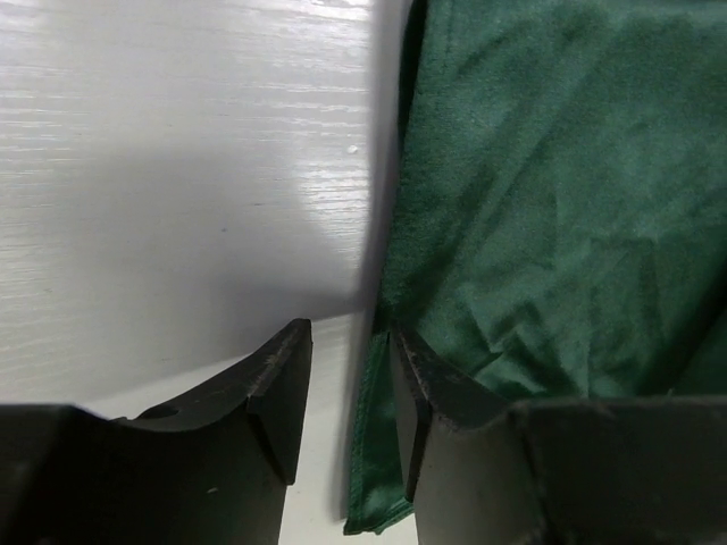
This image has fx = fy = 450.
<question>How far away from the viewer does the surface at (140, 279) sit?
A: 11.7 cm
B: 17.0 cm</question>
<answer>A</answer>
<question>Of the surface at (190, 218) and the surface at (566, 87), is the latter farther from the camera?
A: Yes
B: No</question>
<answer>A</answer>
<question>What's farther from the viewpoint: the surface at (257, 273) or the surface at (631, 181)?
A: the surface at (257, 273)
B: the surface at (631, 181)</question>
<answer>B</answer>
